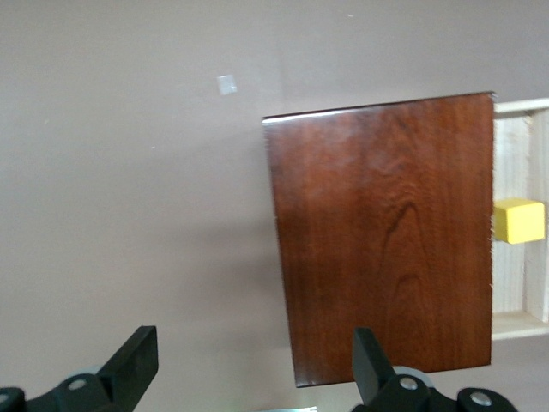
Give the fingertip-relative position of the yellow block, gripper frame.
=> Right: 33.4 cm, up: 2.6 cm, forward: 28.1 cm.
